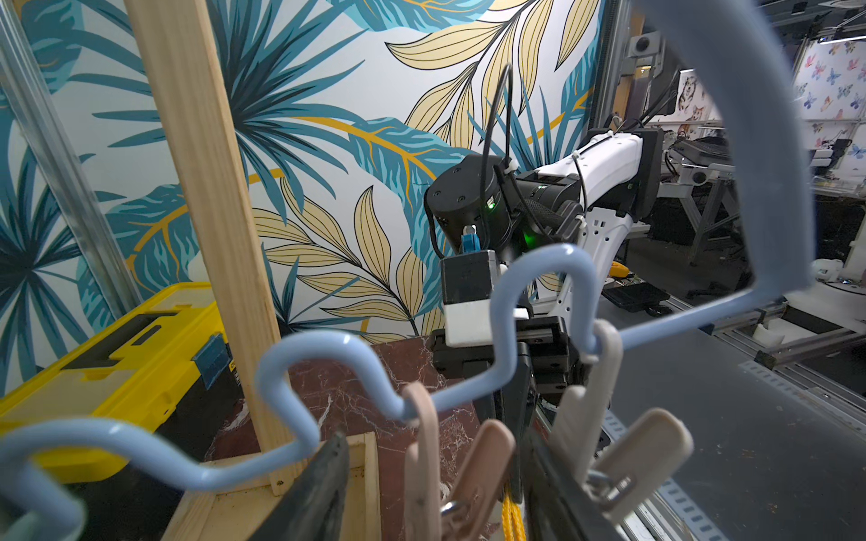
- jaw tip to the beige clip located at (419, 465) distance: 2.5 cm.
